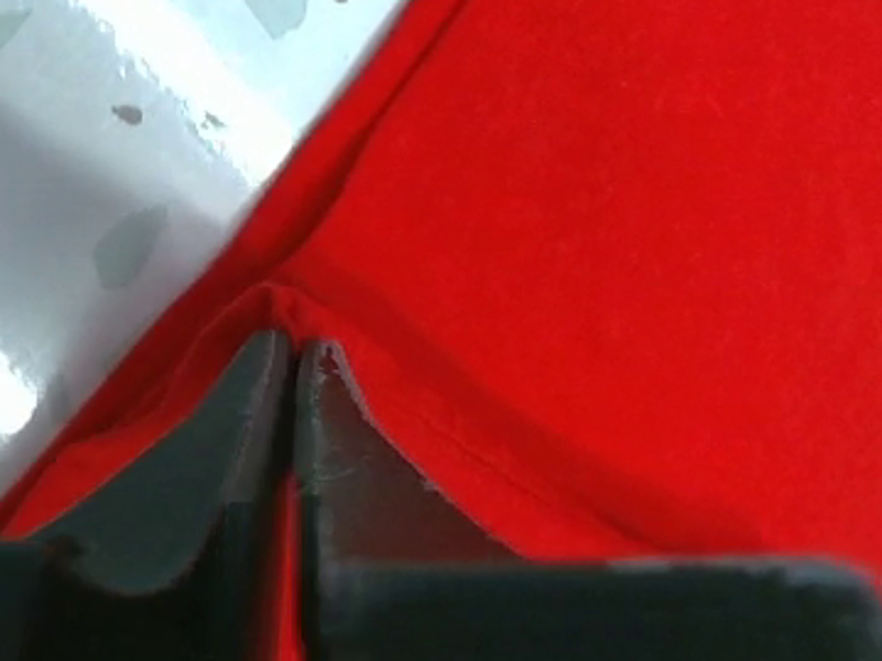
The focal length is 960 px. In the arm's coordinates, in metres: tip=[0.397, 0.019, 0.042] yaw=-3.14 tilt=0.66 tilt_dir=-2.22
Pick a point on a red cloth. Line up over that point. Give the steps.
Red cloth: at (699, 231)
Where the gripper would land: (223, 277)
Offset right in the picture ≈ 0.119 m
Offset up in the picture ≈ -0.009 m (as if seen from straight overhead; perspective puts the point's pixel above the landing spot)
Picture right, in the arm's axes = (cos(yaw), sin(yaw)) = (cos(-3.14), sin(-3.14)) = (-1.000, -0.002)
Picture up, in the arm's axes = (-sin(yaw), cos(yaw)) = (0.002, -1.000)
Move = offset right × picture right + offset up × picture up = 0.119 × (-1.000, -0.002) + (-0.009) × (0.002, -1.000) = (-0.119, 0.009) m
Target = tip + move = (0.397, 0.019) + (-0.119, 0.009) = (0.278, 0.028) m
Length of the move = √((-0.119)² + 0.009²) = 0.119 m
Lined up already (within 0.02 m)? 0.119 ≥ 0.02, so no
